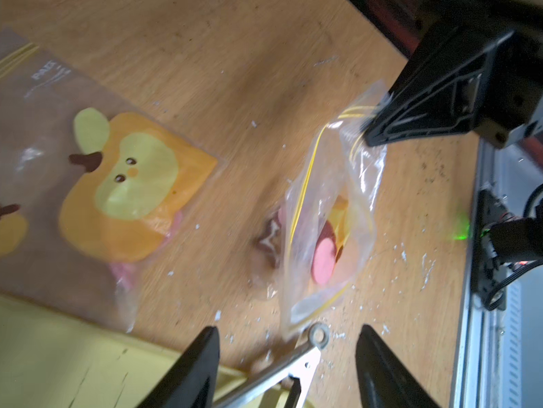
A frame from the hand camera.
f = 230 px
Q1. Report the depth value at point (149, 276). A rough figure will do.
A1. That's 21 centimetres.

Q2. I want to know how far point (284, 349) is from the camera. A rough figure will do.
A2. 23 centimetres from the camera.

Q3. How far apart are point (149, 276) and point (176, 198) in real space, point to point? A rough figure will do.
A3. About 7 centimetres, straight-line.

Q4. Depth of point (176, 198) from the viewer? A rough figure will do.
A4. About 22 centimetres from the camera.

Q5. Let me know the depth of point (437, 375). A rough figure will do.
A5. 29 centimetres.

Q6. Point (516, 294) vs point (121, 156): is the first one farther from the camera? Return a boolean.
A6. True

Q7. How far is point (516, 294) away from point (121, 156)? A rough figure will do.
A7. Somewhere around 61 centimetres.

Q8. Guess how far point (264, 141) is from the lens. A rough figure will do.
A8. 29 centimetres from the camera.

